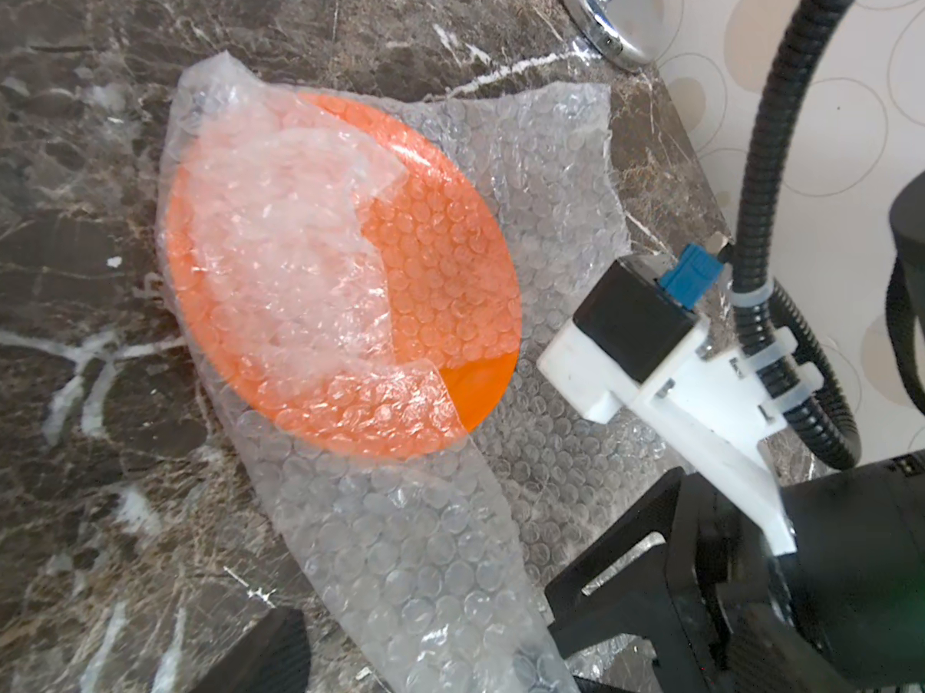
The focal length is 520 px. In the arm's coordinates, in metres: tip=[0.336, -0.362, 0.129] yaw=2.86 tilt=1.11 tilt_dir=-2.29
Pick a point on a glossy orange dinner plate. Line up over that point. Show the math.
Glossy orange dinner plate: pixel (477, 386)
Spot straight below the gripper: (297, 633)
Gap right in the image ≈ 0.057 m
Gap up in the image ≈ 0.094 m
Image right, in the arm's axes = (cos(yaw), sin(yaw)) = (cos(2.86), sin(2.86)) = (-0.961, 0.278)
Image up, in the arm's axes = (-sin(yaw), cos(yaw)) = (-0.278, -0.961)
Move = gap right * image right + gap up * image up = 0.057 * (-0.961, 0.278) + 0.094 * (-0.278, -0.961) = (-0.081, -0.074) m
New position = tip + move = (0.336, -0.362) + (-0.081, -0.074) = (0.255, -0.436) m
Length of the move = sqrt((-0.081)^2 + (-0.074)^2) = 0.110 m
Lined up before moving (within 0.02 m)? 0.110 >= 0.02, so no
